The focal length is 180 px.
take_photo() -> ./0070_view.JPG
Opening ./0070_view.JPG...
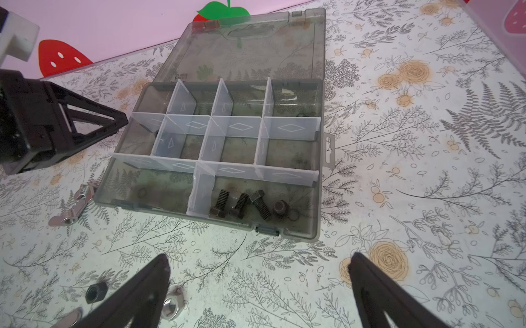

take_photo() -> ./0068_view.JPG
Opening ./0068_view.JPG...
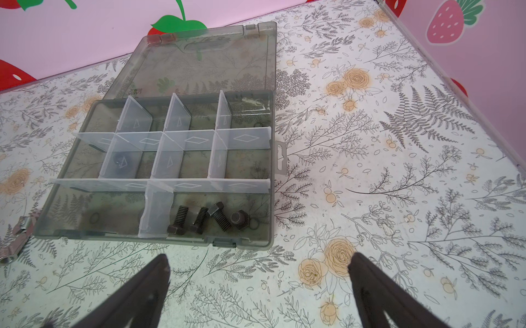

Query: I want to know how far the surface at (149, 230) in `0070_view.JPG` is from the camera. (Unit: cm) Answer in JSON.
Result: {"answer_cm": 27.3}
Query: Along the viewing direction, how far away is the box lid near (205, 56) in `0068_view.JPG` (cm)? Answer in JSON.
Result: {"answer_cm": 38.5}
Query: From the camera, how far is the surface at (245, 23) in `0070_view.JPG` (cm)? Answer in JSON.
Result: {"answer_cm": 40.7}
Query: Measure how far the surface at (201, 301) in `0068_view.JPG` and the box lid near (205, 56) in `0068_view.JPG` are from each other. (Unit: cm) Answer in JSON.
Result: {"answer_cm": 39.7}
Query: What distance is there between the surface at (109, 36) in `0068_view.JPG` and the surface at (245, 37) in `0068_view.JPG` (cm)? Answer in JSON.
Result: {"answer_cm": 30.2}
